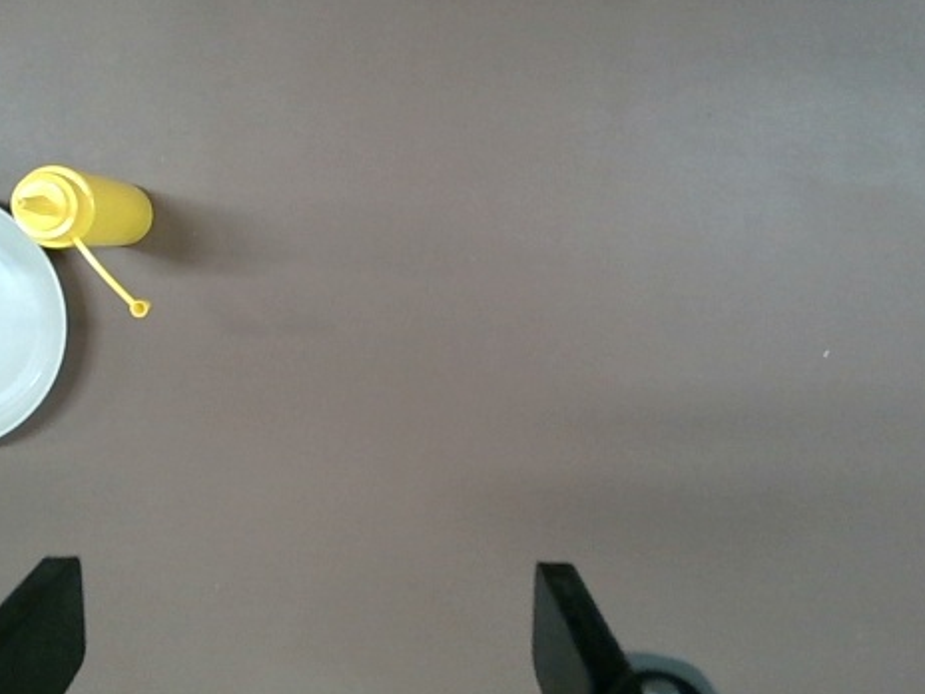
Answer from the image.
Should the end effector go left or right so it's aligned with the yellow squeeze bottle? left
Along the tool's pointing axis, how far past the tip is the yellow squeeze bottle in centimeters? 28.5
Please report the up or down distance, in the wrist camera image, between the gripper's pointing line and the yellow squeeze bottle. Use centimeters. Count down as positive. -8.0
